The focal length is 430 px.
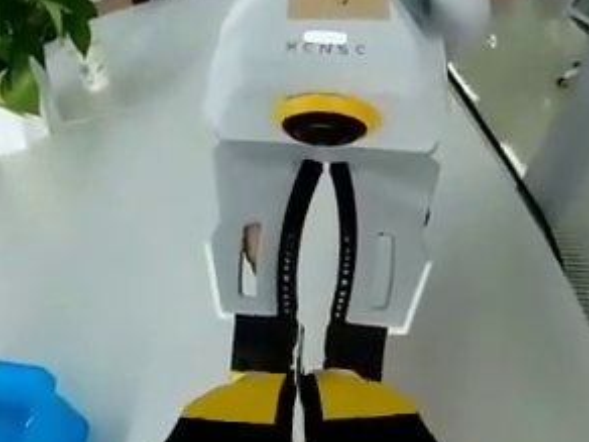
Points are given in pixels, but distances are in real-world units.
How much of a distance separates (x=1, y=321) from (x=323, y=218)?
0.931 ft

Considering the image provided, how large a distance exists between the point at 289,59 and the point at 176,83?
58.7cm

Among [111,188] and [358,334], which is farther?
[111,188]

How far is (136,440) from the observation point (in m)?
0.207

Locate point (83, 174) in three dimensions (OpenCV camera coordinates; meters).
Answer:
(-0.244, -0.050, 0.450)

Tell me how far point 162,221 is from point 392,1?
305mm

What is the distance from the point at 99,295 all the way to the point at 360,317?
0.230m

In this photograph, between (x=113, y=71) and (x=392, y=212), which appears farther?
(x=113, y=71)

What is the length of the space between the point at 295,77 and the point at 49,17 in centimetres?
53.9

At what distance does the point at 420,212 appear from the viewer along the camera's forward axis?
0.491ft

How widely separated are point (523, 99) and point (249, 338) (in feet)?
7.625

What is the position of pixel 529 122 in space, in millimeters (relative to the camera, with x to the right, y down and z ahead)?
(1150, -460, 1815)

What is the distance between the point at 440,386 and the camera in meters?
0.207

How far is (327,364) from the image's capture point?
147mm

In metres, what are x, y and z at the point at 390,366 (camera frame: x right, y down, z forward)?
(0.053, 0.081, 0.223)

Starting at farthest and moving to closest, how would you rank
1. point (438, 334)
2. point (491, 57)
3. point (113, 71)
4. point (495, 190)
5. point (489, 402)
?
point (491, 57), point (113, 71), point (495, 190), point (438, 334), point (489, 402)

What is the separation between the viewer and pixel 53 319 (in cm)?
28.5

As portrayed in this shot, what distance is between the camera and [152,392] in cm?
23.2

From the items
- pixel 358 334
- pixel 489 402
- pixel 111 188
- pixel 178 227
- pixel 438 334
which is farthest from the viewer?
pixel 111 188

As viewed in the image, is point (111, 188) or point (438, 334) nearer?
point (438, 334)

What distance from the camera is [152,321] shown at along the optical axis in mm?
274

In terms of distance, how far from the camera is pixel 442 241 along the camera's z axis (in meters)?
0.286

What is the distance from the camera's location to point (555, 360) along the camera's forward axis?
0.652 feet
